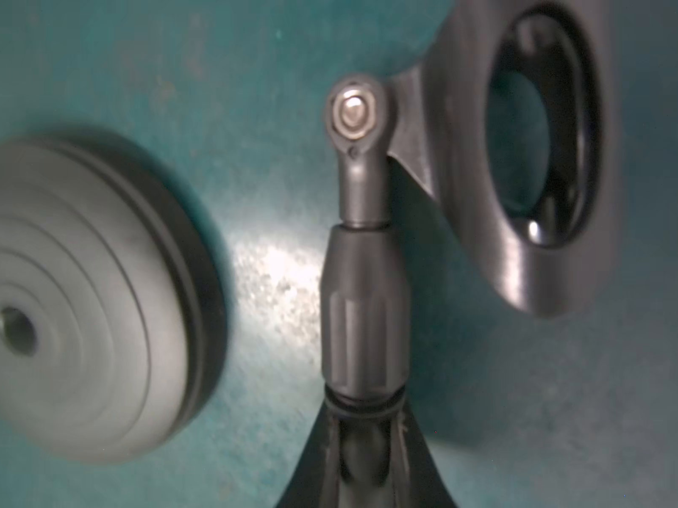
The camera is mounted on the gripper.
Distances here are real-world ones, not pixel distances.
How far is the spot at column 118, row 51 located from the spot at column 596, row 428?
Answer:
0.19 m
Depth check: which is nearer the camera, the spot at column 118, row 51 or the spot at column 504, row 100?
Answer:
the spot at column 504, row 100
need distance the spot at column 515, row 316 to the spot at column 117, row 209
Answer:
0.13 m
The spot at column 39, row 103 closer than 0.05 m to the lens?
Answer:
nope
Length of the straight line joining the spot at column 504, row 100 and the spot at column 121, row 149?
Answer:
0.13 m
